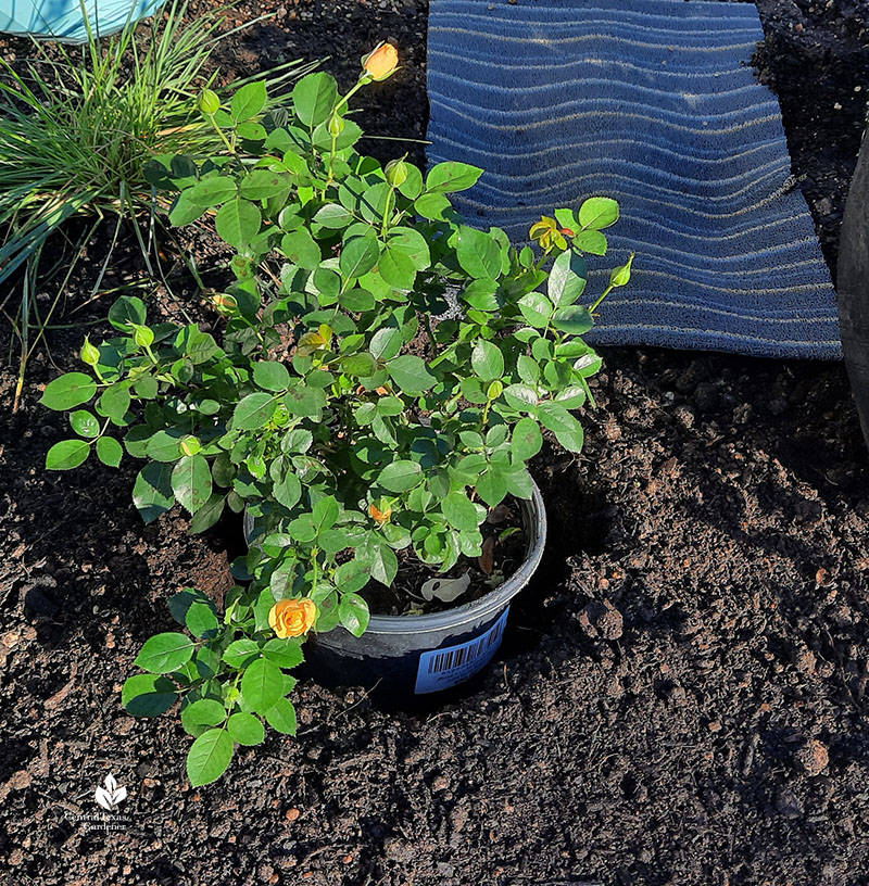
**Question:** 42 mm wide hole, the green rose leaf at <153, 491> pass or not
(Y/N)
**Answer:** Y

**Question:** how far is the pot rim at <488, 599> from the green rose leaf at <153, 491> in real life
Use millimeters.
**Answer:** about 281 mm

**Question:** Find which of the green rose leaf at <153, 491> and the blue label on pot at <458, 659> lies farther from the camera.
**Answer:** the blue label on pot

**Question:** How long is the green rose leaf at <153, 491> from one end to the other (millimeters)?
**Answer:** about 41 mm

**Question:** Find the distance between the pot rim and the camera. Use millimeters.
**Answer:** about 1052 mm

**Question:** Give me the width of the pot rim, please. Use millimeters.
**Answer:** about 204 mm

**Question:** Depth reading at the black plastic nursery pot at <429, 636> (millimeters)?
**Answer:** about 1061 mm

**Question:** How far does the blue label on pot at <458, 659> extend at its longest (millimeters)?
**Answer:** about 93 mm

